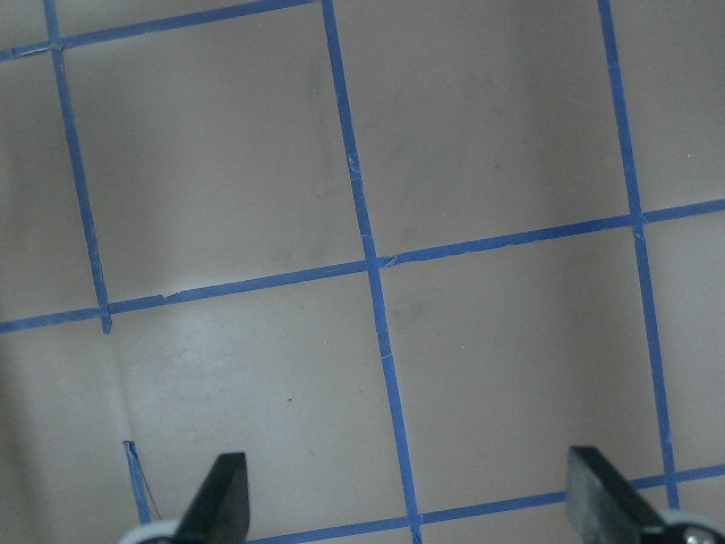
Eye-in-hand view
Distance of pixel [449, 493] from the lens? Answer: I'd estimate 48.6 centimeters.
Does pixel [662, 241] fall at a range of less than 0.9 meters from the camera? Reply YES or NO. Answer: YES.
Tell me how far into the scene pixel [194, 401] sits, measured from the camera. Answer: Approximately 48.4 centimeters.
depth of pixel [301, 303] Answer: Approximately 47.7 centimeters.
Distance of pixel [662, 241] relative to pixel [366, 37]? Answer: Roughly 31.9 centimeters.
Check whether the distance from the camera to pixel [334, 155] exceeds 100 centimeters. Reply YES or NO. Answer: NO.
